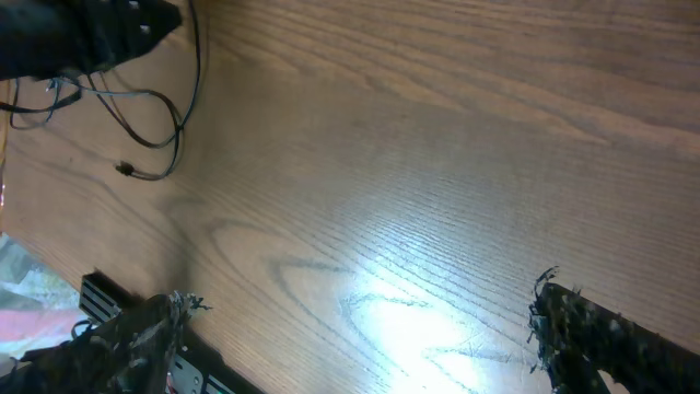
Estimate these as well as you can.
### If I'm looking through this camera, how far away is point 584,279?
Seen from the camera, point 584,279 lies at a depth of 275 millimetres.

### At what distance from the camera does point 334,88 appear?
Point 334,88 lies at roughly 363 millimetres from the camera.

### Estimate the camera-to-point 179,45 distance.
In this image, the depth of point 179,45 is roughly 461 millimetres.

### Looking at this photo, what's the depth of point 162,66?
Point 162,66 lies at roughly 480 millimetres from the camera.

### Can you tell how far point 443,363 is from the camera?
The z-distance from the camera to point 443,363 is 332 millimetres.

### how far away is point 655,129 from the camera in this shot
Point 655,129 sits 250 millimetres from the camera.

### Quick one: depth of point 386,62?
The distance from the camera to point 386,62 is 336 millimetres.

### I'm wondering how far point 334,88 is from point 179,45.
The real-world distance between point 179,45 and point 334,88 is approximately 243 millimetres.

